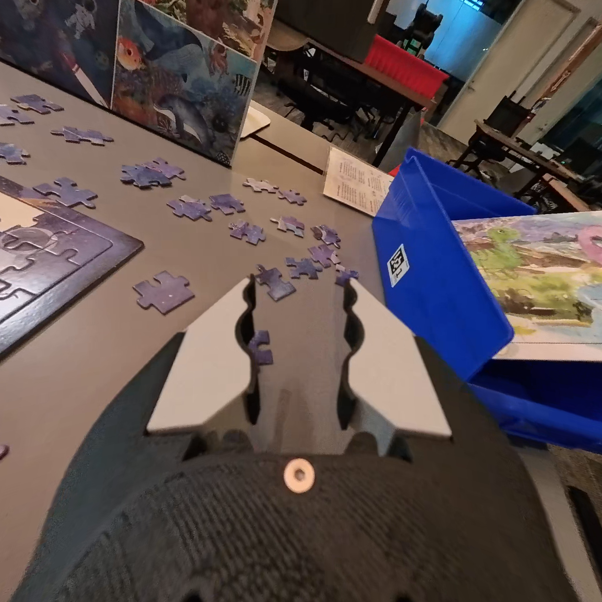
What distance is the point at (383, 474) from the camera at?
(A) 7.7 cm
(B) 11.8 cm
(C) 5.0 cm
=> C
What's the camera's distance to the point at (50, 305)?
(A) 15.4 cm
(B) 9.2 cm
(C) 25.7 cm
=> A
Which one is less deep in the scene, the point at (576, 44) or the point at (181, 403)?
(A) the point at (181, 403)
(B) the point at (576, 44)
=> A
Is it the point at (33, 251) or the point at (558, 73) that's closer to the camera?
(A) the point at (33, 251)
(B) the point at (558, 73)
=> A
how far away is the point at (419, 29) from the camera in this shot
(A) 289.1 cm
(B) 77.2 cm
(C) 149.4 cm
=> C
Can you measure the point at (558, 73) to the point at (33, 251)?
(A) 683.2 cm
(B) 212.5 cm
(C) 313.7 cm
(D) 462.9 cm
=> A
